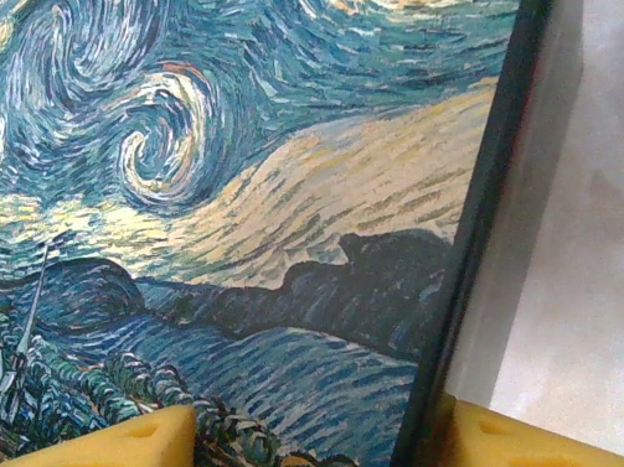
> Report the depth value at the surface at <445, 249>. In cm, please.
7.6 cm
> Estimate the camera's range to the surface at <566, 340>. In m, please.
0.140 m
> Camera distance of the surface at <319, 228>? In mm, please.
87 mm
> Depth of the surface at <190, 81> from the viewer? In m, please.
0.108 m
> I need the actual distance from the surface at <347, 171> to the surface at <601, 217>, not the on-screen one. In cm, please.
9.7 cm
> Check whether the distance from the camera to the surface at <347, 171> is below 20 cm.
yes
